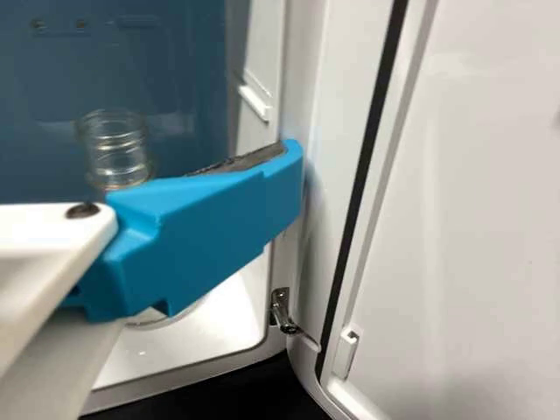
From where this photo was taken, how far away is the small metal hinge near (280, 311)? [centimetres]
23.8
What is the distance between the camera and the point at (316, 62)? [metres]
0.155
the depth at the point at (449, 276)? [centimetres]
14.9
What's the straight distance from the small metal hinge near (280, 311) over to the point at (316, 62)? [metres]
0.150
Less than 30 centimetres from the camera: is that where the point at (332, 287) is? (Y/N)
Y
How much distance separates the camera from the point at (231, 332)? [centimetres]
26.2
